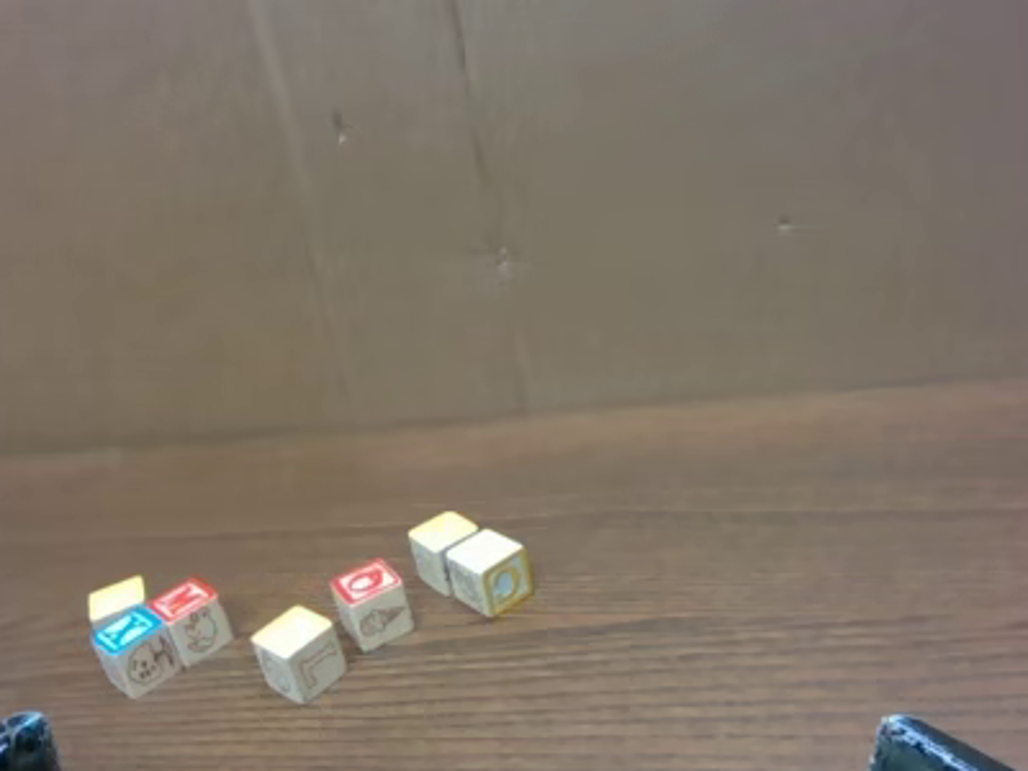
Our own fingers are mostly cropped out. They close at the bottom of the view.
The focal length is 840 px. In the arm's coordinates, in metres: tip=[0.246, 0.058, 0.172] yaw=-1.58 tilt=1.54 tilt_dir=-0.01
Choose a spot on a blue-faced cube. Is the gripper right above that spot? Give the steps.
Blue-faced cube: pixel (132, 641)
Going straight down, the gripper lands: below the picture
Error right in the picture ≈ -0.199 m
Error up in the picture ≈ 0.263 m
Picture right, in the arm's axes = (cos(yaw), sin(yaw)) = (cos(-1.58), sin(-1.58)) = (-0.009, -1.000)
Picture up, in the arm's axes = (-sin(yaw), cos(yaw)) = (1.000, -0.009)
Move = error right × picture right + error up × picture up = -0.199 × (-0.009, -1.000) + 0.263 × (1.000, -0.009) = (0.265, 0.197) m
Goal = tip + move = (0.246, 0.058) + (0.265, 0.197) = (0.511, 0.255) m
Length of the move = √(0.265² + 0.197²) = 0.330 m
Lined up (within 0.02 m)? 0.330 ≥ 0.02, so no
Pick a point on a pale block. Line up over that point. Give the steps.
Pale block: pixel (296, 643)
Going straight down, the gripper lands: below the picture
Error right in the picture ≈ -0.109 m
Error up in the picture ≈ 0.240 m
Picture right, in the arm's axes = (cos(yaw), sin(yaw)) = (cos(-1.58), sin(-1.58)) = (-0.009, -1.000)
Picture up, in the arm's axes = (-sin(yaw), cos(yaw)) = (1.000, -0.009)
Move = error right × picture right + error up × picture up = -0.109 × (-0.009, -1.000) + 0.240 × (1.000, -0.009) = (0.241, 0.107) m
Goal = tip + move = (0.246, 0.058) + (0.241, 0.107) = (0.487, 0.165) m
Length of the move = √(0.241² + 0.107²) = 0.264 m
Lined up before moving (within 0.02 m)? 0.264 ≥ 0.02, so no
